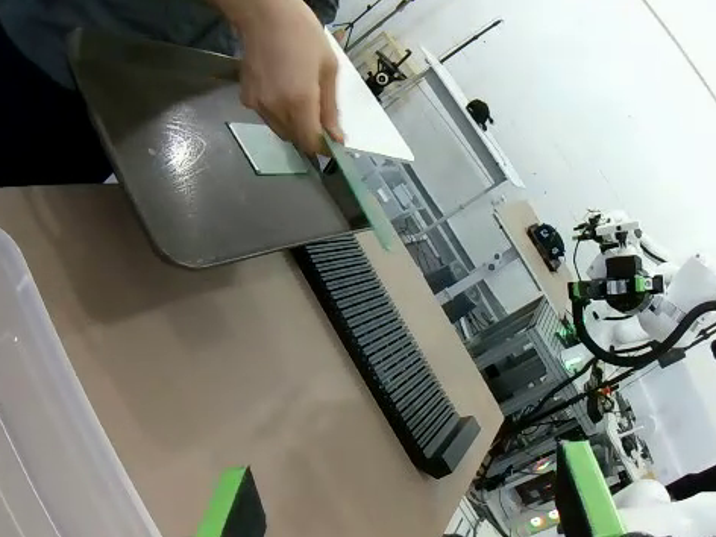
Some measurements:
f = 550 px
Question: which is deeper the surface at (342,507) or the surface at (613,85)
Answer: the surface at (613,85)

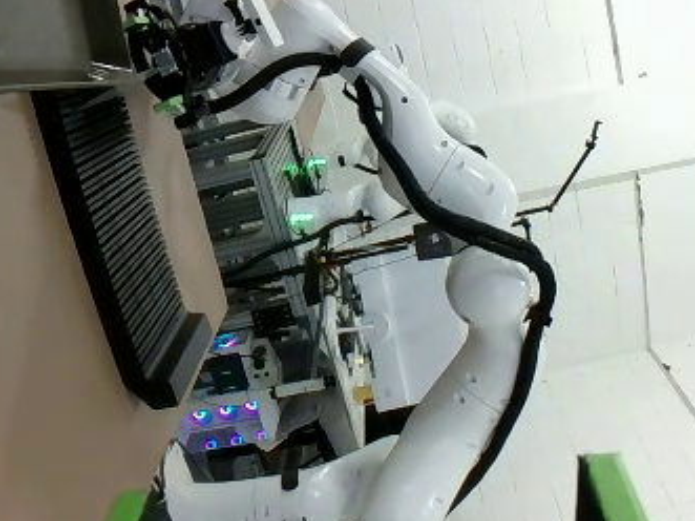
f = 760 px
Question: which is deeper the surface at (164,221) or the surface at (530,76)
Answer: the surface at (530,76)

